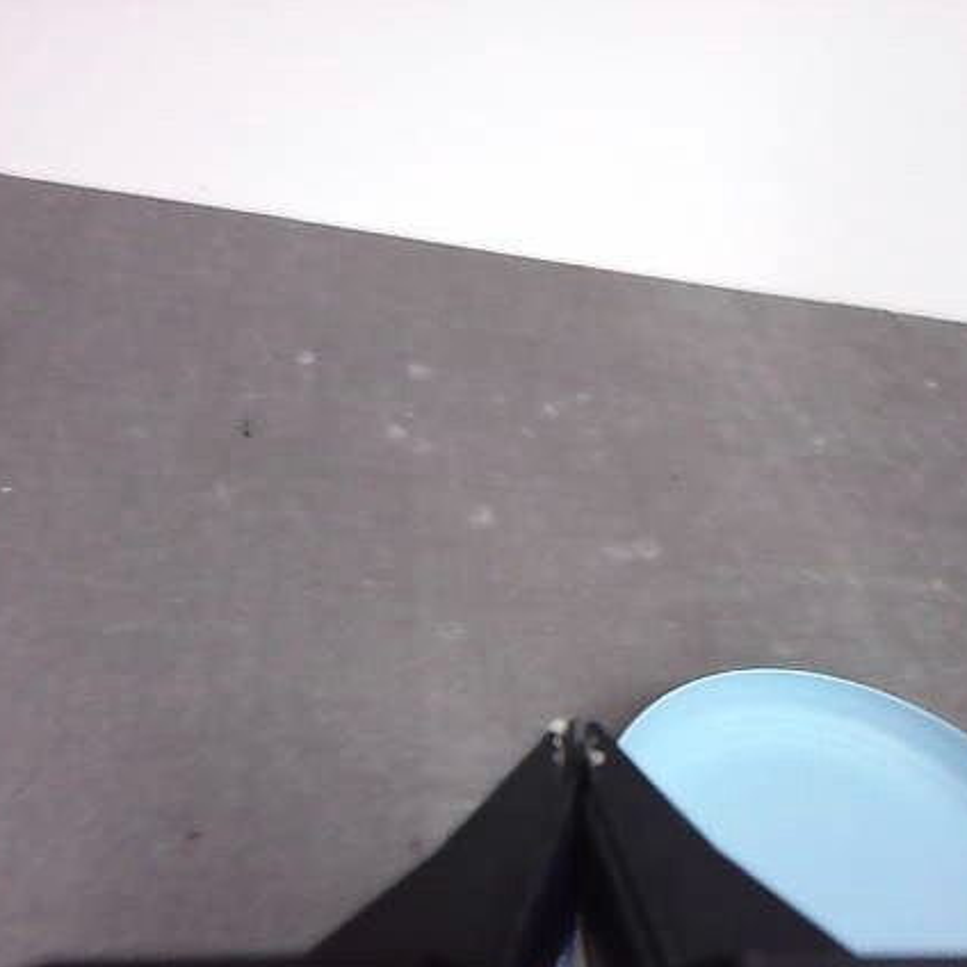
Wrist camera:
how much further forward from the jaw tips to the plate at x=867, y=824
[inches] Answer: Close to 9.3 inches.
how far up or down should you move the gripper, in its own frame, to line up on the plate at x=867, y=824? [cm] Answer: The gripper should go 17.7 centimeters down.
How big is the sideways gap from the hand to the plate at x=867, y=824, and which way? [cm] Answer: Something like 11.7 centimeters right.
